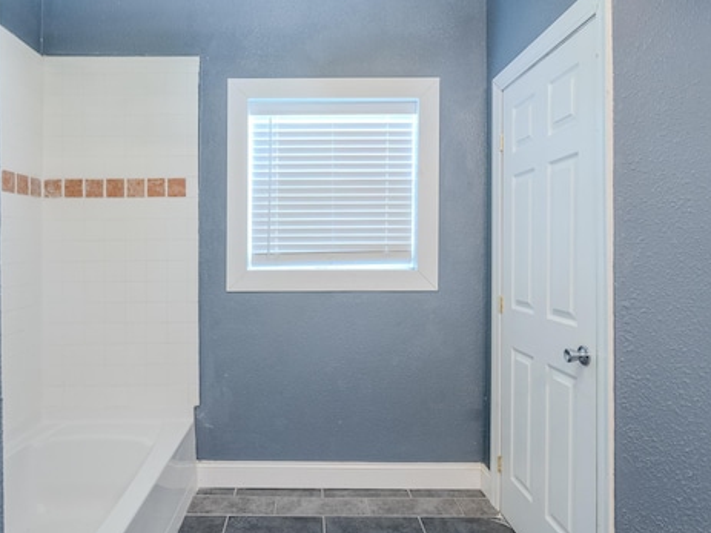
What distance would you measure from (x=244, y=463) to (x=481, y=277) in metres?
1.55

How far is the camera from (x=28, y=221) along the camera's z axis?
2117 mm

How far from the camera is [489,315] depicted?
8.12 feet

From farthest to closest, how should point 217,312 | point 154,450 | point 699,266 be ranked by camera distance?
point 217,312 → point 154,450 → point 699,266

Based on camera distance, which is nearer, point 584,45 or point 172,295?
point 584,45

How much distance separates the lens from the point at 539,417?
6.43 ft

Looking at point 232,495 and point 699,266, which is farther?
point 232,495

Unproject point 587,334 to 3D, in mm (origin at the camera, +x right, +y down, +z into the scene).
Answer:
(738, 216, 1613)

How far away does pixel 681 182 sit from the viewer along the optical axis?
1.47 meters

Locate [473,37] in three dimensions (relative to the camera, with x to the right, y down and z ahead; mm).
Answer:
(600, -1184, 2480)

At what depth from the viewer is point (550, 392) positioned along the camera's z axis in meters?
1.87

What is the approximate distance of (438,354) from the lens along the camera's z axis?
250cm

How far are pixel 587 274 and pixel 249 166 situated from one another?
1.61 m

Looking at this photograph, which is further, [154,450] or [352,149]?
[352,149]

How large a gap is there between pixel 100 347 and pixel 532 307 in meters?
2.06

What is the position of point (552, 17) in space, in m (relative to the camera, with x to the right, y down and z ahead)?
(0.71, -0.92, 1.79)

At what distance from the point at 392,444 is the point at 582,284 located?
134 cm

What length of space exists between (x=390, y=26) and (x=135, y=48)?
4.33 feet

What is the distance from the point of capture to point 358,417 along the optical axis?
2479 mm

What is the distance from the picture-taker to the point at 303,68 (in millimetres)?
2386

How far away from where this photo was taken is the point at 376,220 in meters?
2.49

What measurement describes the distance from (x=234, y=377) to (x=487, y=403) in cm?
130

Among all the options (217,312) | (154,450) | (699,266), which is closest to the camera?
(699,266)
